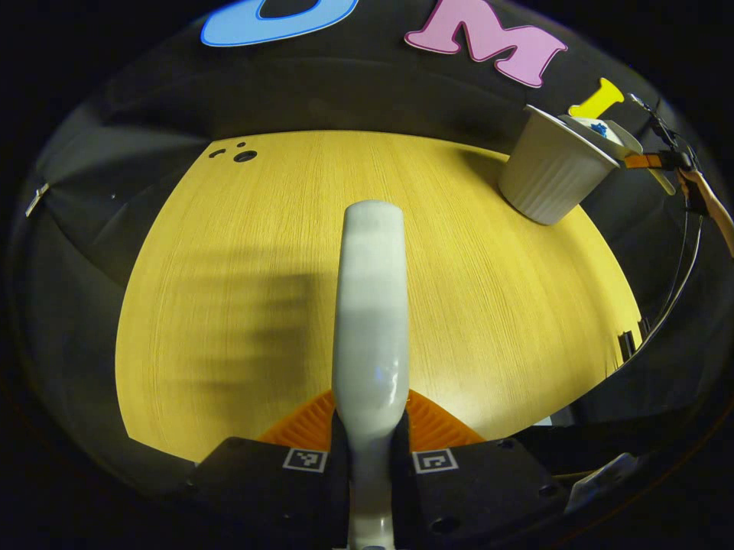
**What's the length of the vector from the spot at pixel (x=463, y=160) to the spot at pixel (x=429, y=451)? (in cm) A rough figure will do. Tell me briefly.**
Around 61 centimeters, point to point.

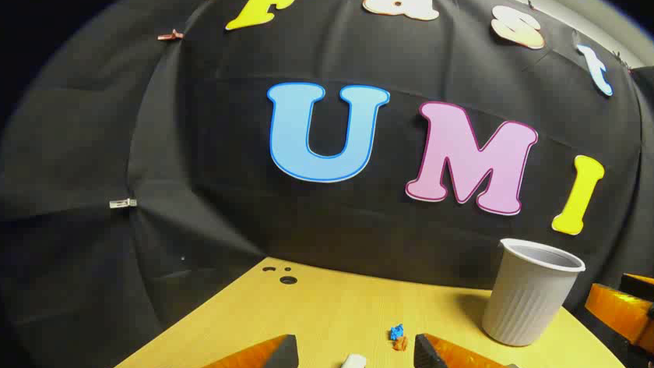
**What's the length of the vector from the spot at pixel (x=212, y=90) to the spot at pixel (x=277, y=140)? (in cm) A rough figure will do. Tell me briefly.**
Around 29 centimeters, point to point.

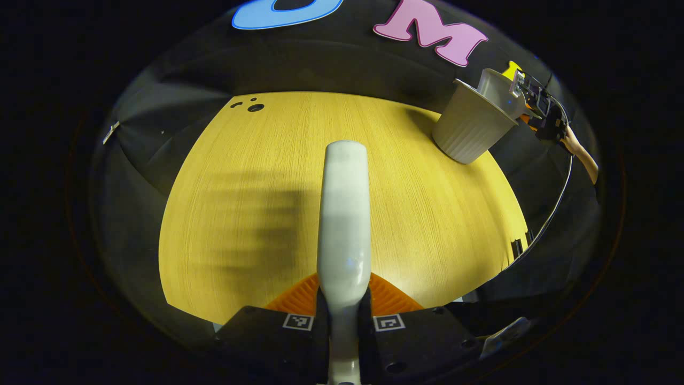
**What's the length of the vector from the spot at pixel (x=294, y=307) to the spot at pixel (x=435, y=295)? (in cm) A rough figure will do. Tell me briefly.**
Around 28 centimeters, point to point.

